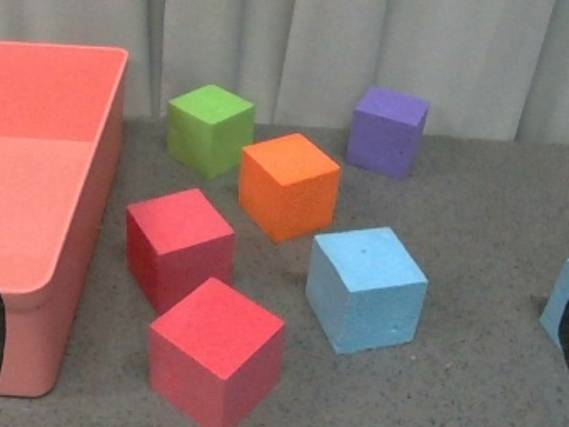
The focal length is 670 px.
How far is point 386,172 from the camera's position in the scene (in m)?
0.673

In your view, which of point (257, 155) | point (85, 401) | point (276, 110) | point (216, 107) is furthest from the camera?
point (276, 110)

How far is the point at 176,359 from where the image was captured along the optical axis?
1.279ft

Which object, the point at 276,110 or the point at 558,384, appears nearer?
the point at 558,384

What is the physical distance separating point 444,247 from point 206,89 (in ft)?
0.884

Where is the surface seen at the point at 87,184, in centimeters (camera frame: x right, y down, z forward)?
(-13.4, -2.0, 44.3)

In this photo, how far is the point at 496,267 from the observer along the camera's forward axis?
57.4 cm

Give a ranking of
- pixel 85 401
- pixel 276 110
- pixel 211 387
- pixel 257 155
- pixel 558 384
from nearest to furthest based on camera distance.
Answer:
1. pixel 211 387
2. pixel 85 401
3. pixel 558 384
4. pixel 257 155
5. pixel 276 110

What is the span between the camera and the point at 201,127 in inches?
23.91

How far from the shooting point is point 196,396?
0.396 metres

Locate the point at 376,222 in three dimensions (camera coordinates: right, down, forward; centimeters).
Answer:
(8.1, 0.8, 60.8)

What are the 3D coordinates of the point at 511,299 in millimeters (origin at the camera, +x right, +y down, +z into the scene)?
(176, 67, 544)

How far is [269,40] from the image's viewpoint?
27.10 inches

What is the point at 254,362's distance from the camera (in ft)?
1.294

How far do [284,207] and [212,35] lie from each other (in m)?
0.224

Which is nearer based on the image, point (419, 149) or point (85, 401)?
point (85, 401)

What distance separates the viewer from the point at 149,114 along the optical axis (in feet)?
2.378

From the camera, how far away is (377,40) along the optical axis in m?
0.677

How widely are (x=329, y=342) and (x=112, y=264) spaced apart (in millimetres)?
179

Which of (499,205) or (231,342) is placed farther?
(499,205)

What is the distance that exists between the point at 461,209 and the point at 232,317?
313 mm

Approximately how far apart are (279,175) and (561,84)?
37.2 centimetres

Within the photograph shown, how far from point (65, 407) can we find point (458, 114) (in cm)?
51.0
